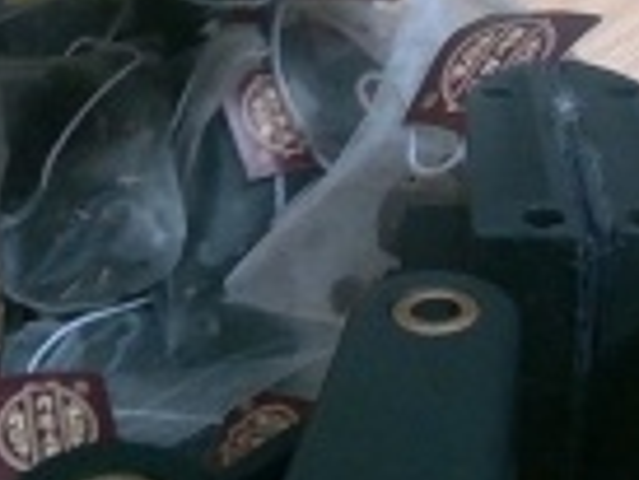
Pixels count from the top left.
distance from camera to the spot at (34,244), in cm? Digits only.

17.6

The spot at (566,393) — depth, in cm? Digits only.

8.4

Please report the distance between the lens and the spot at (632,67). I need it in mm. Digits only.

306

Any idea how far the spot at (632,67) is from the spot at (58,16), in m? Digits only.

0.184

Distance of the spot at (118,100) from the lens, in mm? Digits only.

182

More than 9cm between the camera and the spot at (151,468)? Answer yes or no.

no

